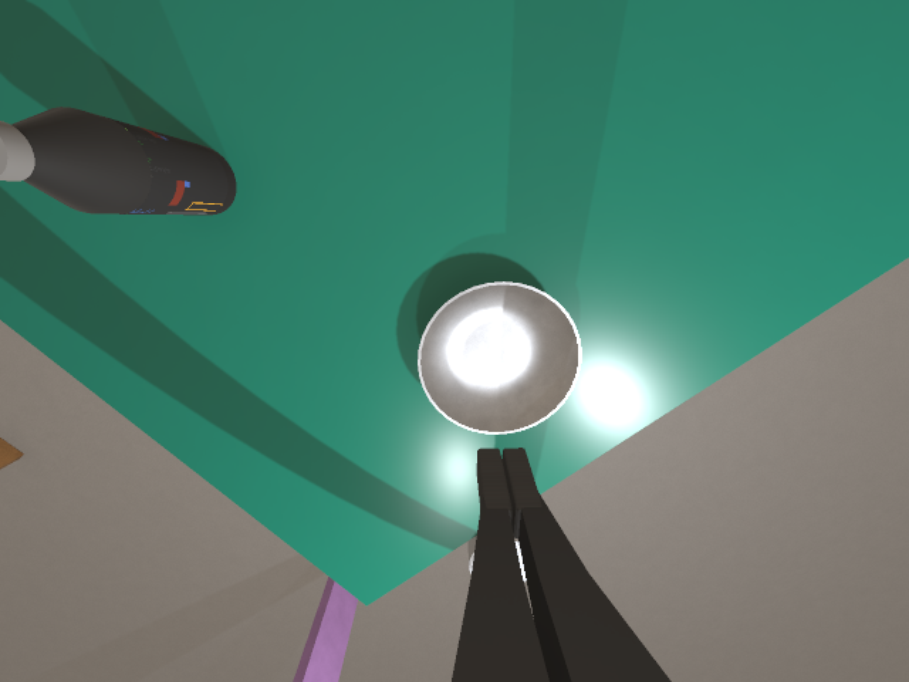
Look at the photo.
I need to point straight at the bottle at 114,165. How much left/right, how much up/down? Measure in m. A rough figure will do. Just the number. Count right and down as positive.
-0.23, -0.09
Looking down the gripper's axis, how far ahead of the tips is the bowl at 499,358? Measure in m. A rough figure will do. Just the number.
0.29
Looking down the gripper's axis, how far ahead of the tips is the bottle at 114,165? Measure in m. A rough figure will do. Just the number.
0.18
